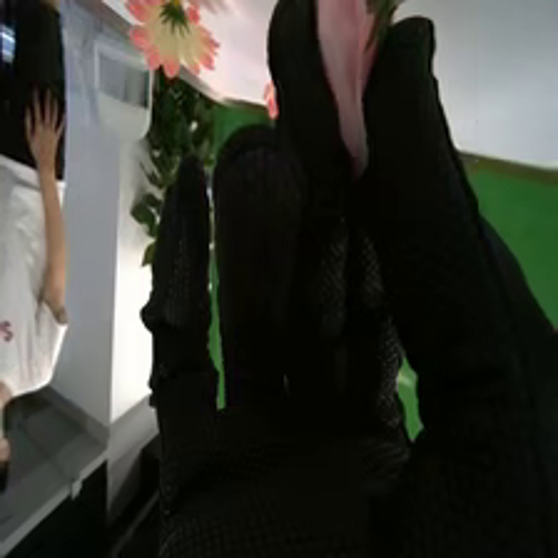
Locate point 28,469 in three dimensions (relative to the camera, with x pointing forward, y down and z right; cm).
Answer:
(240.0, 93.2, -217.3)

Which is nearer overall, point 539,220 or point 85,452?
point 539,220

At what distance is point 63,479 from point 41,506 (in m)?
0.187

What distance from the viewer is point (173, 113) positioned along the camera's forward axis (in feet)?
8.324

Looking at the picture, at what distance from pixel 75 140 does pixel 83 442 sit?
1590 millimetres

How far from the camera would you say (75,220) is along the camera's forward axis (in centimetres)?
255.8

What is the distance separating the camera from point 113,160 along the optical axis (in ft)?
7.940

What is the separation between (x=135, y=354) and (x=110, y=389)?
0.955 feet

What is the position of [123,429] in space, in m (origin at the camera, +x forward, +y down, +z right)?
(2.831, 0.872, -1.605)

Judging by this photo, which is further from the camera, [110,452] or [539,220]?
[110,452]

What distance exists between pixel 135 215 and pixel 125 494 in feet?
5.600

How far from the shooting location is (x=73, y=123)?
2468 millimetres

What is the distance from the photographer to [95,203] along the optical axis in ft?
8.184

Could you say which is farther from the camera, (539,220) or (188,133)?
(188,133)

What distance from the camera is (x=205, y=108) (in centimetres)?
250.5

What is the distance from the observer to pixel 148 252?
2.673 meters

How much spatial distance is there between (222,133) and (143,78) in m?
1.450

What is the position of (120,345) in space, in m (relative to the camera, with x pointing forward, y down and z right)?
(2.669, 0.366, -1.535)

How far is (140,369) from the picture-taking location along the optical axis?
2.942 m

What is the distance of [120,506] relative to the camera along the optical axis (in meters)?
2.942

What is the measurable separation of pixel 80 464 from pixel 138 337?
78.1 cm
